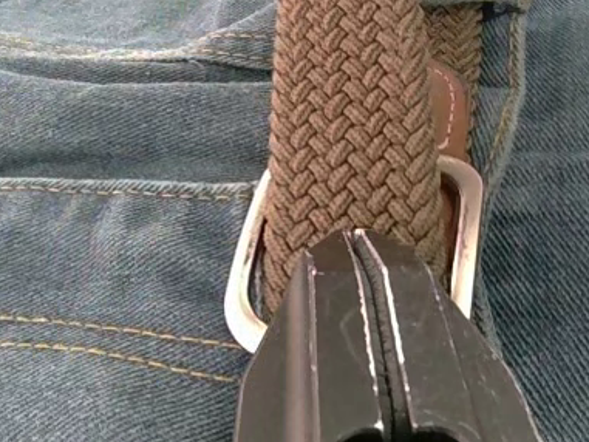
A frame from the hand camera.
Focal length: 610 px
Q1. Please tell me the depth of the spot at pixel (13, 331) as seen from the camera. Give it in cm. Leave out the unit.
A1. 12.4

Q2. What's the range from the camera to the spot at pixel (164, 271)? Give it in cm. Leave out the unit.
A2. 12.3

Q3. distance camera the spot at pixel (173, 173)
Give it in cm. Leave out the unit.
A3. 14.3

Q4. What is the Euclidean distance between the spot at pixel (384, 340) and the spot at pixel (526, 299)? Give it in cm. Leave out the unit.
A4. 5.2

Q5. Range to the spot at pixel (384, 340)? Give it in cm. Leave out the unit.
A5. 6.6

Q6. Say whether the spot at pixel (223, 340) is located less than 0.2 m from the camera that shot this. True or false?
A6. true

